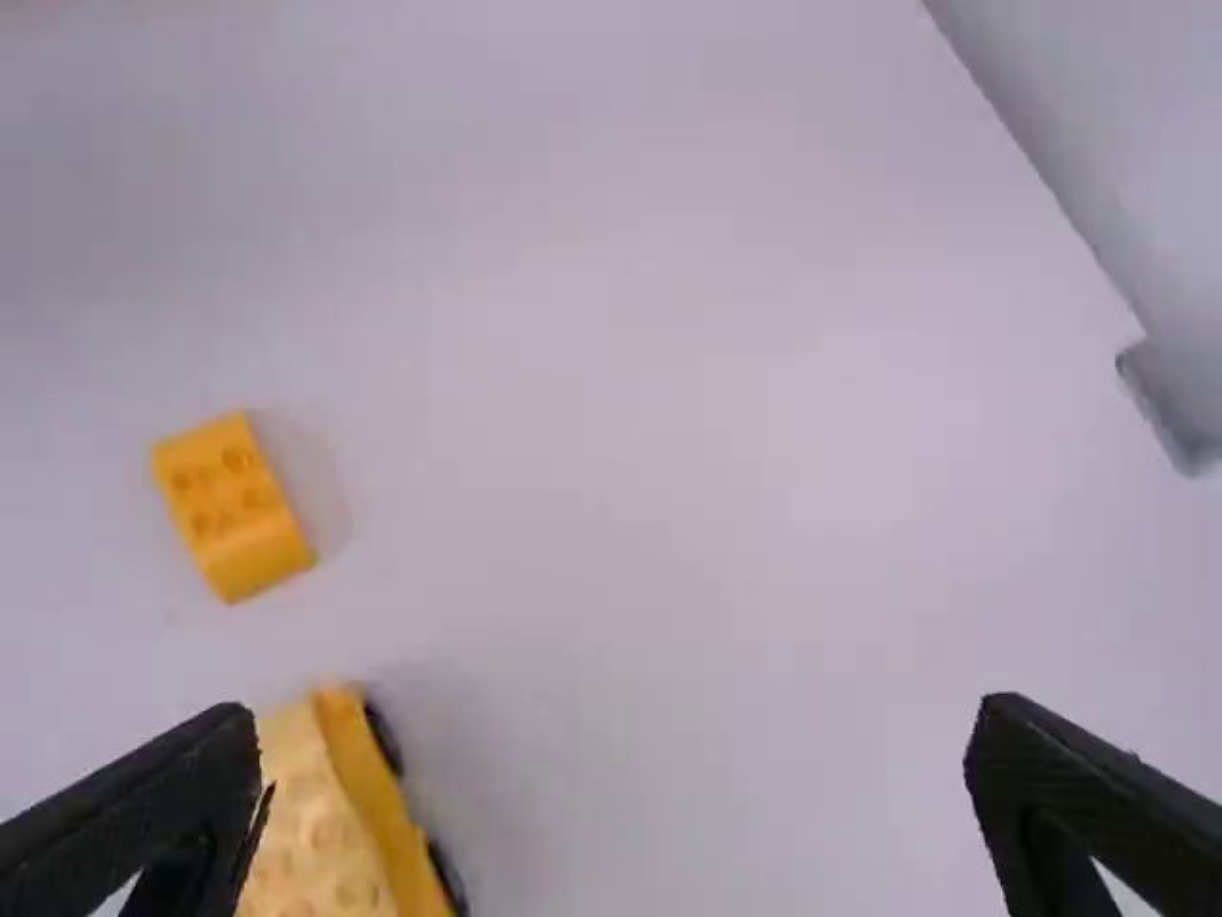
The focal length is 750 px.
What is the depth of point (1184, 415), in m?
0.359
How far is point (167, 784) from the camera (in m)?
0.076
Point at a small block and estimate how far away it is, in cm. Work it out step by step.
Location: (235, 505)
Edges: (194, 429), (268, 588)
Span in pixels = √((268 − 194)² + (588 − 429)²) = 175 px
True span ≈ 5.9 cm
Distance = focal length × true span ÷ span in pixels = 750 × 5.9 ÷ 175 = 25.3 cm
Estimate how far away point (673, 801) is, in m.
0.262
